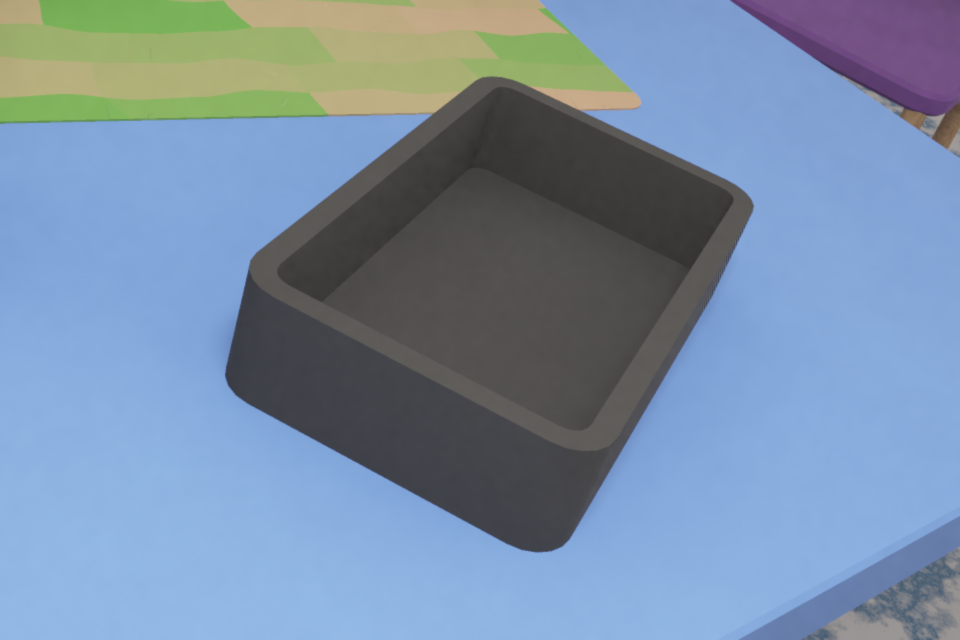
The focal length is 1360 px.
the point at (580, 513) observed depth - 37 cm.
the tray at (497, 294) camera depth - 46 cm.
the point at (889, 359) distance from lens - 50 cm.
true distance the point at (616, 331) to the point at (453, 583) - 14 cm.
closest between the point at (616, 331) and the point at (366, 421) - The point at (366, 421).
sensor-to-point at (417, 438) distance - 37 cm.
